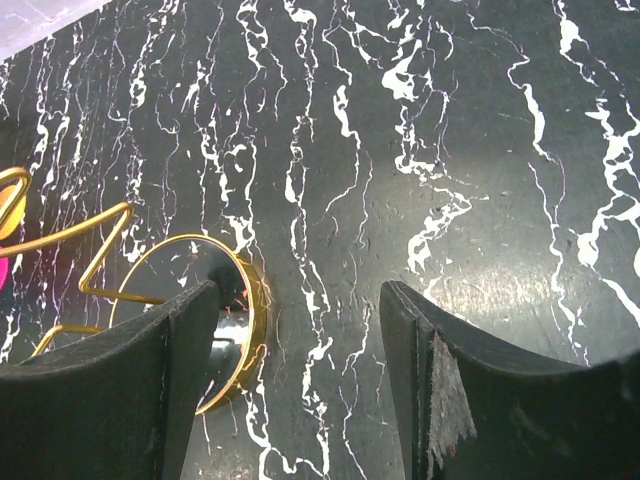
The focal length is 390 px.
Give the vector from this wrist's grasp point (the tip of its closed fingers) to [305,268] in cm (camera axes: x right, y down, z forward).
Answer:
(-0.4, 0.3, 17.2)

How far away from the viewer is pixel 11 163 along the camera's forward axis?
534 millimetres

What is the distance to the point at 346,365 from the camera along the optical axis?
288 millimetres

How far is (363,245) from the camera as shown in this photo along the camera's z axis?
12.10 inches

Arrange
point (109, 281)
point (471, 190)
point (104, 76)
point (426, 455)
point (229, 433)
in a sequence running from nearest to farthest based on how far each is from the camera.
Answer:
point (426, 455) < point (471, 190) < point (229, 433) < point (109, 281) < point (104, 76)

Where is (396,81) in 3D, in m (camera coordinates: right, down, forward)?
(0.064, -0.138, 0.333)

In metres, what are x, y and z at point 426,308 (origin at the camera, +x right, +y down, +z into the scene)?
(0.030, 0.018, 0.110)

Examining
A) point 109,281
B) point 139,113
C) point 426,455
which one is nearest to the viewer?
point 426,455

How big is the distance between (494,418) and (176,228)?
14.57 inches

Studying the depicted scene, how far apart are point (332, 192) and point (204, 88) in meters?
0.206

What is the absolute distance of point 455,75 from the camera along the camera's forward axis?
1.029 ft

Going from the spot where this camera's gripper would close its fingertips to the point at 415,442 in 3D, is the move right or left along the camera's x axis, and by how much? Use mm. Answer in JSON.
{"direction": "right", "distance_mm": 33}

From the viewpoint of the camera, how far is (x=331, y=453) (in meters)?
0.276

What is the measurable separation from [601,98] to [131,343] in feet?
1.053

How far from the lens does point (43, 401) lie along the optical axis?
0.168 feet

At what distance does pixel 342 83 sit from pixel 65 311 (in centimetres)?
37.0

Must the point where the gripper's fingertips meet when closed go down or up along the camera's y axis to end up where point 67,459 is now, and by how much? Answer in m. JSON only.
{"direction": "down", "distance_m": 0.017}

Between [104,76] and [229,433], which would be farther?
[104,76]

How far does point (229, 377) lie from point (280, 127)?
22.4 centimetres

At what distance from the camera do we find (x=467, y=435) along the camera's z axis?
0.228 ft

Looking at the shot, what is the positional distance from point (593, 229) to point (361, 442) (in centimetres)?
20.8

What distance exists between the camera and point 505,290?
0.260 metres

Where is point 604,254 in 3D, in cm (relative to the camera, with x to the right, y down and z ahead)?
(17.8, 0.7, 24.4)

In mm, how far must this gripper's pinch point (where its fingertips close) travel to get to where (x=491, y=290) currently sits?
168

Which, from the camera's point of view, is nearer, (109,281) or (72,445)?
(72,445)

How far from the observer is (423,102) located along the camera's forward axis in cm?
31.8

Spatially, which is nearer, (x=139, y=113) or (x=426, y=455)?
(x=426, y=455)
